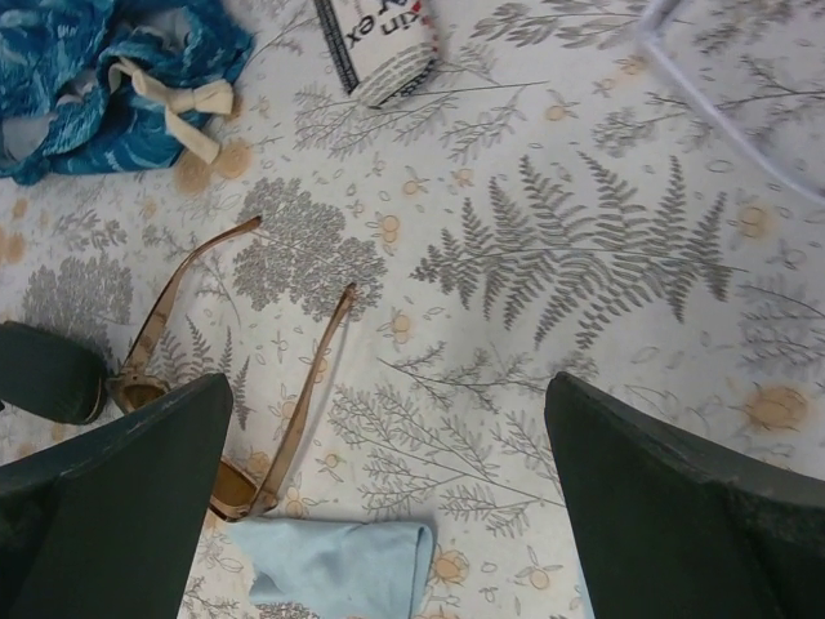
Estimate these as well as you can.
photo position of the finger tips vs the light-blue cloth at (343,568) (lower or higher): Higher
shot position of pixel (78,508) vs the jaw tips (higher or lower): Lower
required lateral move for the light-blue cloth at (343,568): Left
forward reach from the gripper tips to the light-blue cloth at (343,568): 0.9 cm
